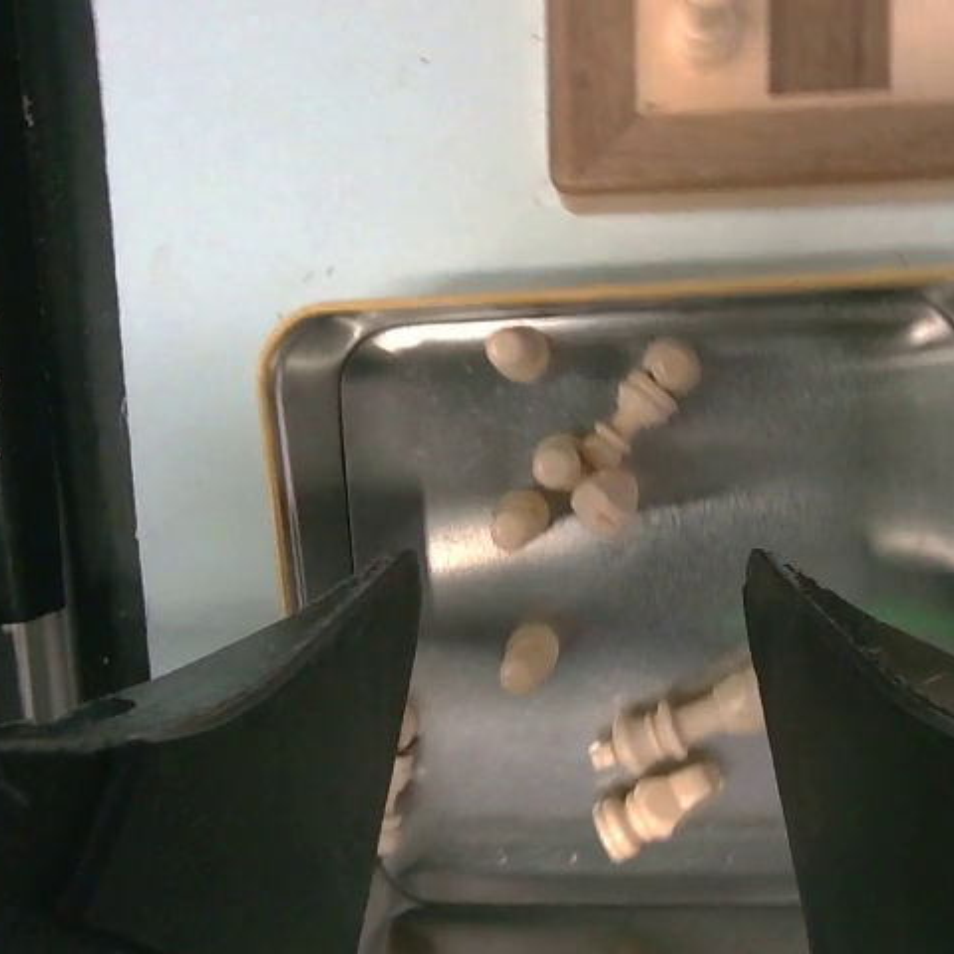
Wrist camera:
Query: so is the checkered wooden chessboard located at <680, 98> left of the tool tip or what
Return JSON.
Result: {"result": false}
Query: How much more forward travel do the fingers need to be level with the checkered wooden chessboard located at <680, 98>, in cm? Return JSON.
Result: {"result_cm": 12}
